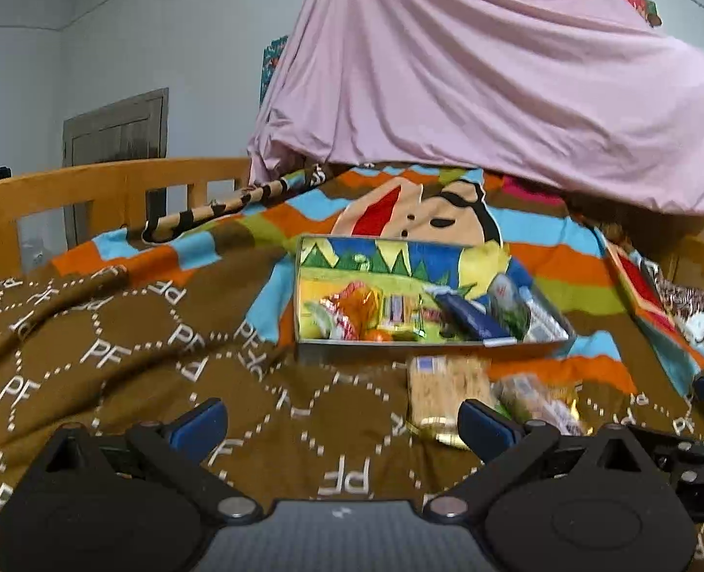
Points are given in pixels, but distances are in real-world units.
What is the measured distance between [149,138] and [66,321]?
149.0 centimetres

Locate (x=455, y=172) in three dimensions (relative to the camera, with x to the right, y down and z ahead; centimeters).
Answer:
(22.9, -25.6, 75.3)

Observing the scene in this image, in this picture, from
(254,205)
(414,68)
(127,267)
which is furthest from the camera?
(414,68)

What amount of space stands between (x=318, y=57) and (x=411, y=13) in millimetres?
308

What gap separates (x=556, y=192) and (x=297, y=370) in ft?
2.373

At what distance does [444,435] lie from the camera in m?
0.247

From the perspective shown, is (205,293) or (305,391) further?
(205,293)

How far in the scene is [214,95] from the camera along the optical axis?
1218mm

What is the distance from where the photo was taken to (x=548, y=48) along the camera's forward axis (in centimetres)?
64.4

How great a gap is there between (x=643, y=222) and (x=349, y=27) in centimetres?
102.7

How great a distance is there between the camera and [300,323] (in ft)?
1.248

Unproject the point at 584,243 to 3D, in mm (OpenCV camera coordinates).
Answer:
(458, -92, 603)

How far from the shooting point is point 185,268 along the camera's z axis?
0.374 m

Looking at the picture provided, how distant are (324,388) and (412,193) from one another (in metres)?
0.505

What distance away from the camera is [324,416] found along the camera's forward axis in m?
0.250

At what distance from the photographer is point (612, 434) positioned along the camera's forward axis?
7.4 centimetres

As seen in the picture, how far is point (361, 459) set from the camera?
21.1cm

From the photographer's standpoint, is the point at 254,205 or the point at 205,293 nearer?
the point at 205,293

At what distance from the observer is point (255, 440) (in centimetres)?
22.0

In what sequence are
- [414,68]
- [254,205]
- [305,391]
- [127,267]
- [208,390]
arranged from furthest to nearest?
1. [414,68]
2. [254,205]
3. [127,267]
4. [305,391]
5. [208,390]

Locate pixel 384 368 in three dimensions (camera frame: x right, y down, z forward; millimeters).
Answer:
(30, 75, 322)

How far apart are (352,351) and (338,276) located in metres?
0.186

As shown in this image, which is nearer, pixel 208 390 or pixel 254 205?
pixel 208 390
